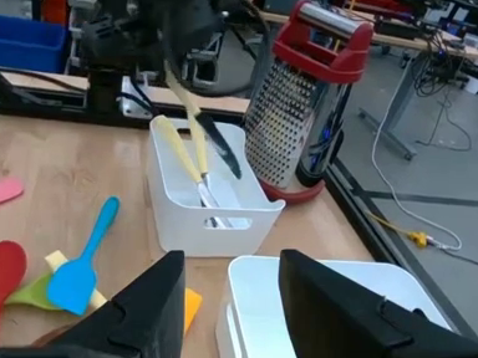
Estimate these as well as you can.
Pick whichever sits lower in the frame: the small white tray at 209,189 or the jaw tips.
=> the jaw tips
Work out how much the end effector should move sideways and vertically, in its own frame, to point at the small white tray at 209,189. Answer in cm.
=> right by 1.2 centimeters, then down by 11.8 centimeters
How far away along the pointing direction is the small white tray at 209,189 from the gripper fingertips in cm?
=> 39.8 centimeters
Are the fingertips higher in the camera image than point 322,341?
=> yes
